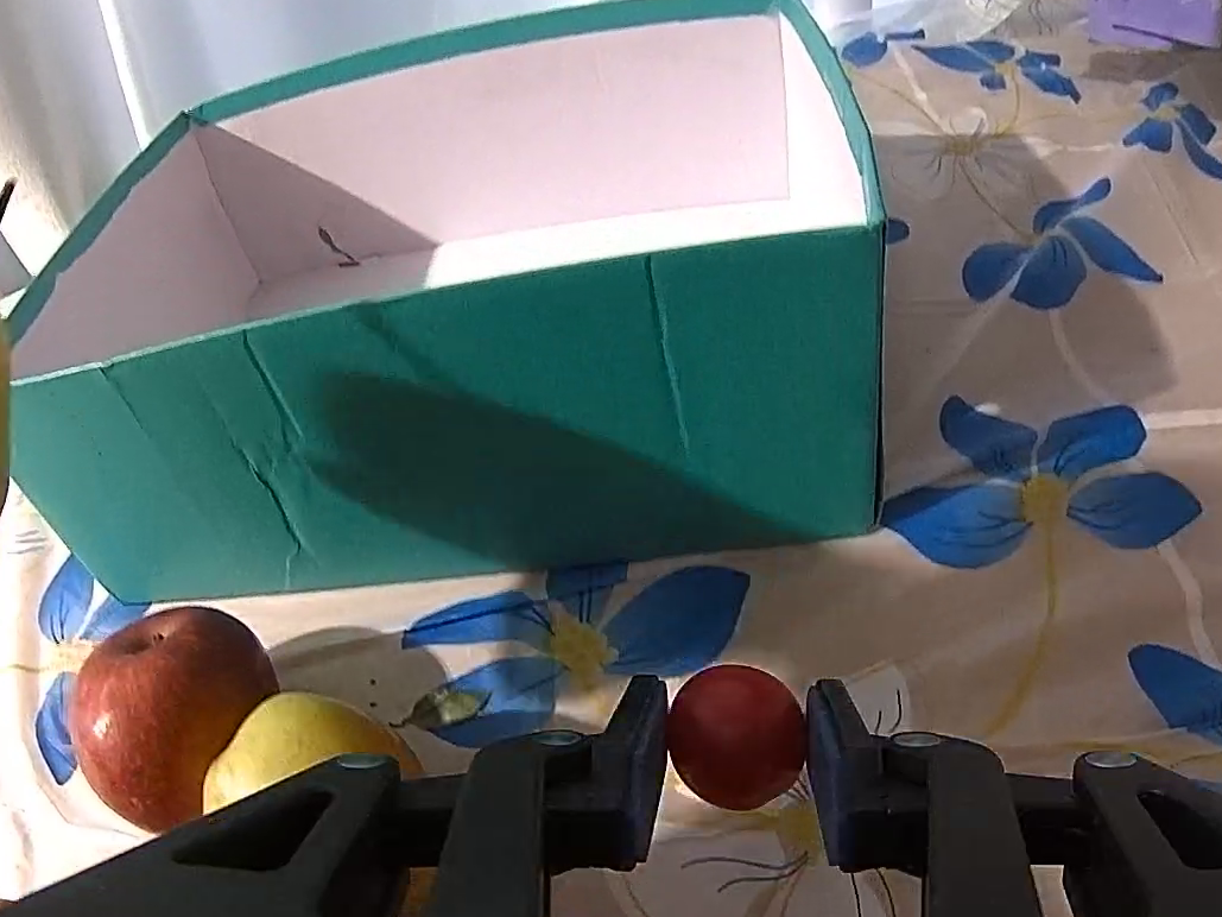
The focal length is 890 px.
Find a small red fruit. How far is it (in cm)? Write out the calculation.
Location: (738, 735)
Edges: (736, 665), (736, 810)
Apparent size = 810 - 665 = 145 px
Real size: about 2.1 cm
Distance = focal length * real size / apparent size = 890 * 2.1 / 145 = 12.9 cm
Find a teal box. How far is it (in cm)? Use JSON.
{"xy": [540, 290], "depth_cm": 19.4}
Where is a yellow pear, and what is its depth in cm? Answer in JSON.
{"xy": [296, 729], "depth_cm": 17.9}
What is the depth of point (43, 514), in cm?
23.7
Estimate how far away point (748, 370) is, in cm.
21.7
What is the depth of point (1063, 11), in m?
0.542
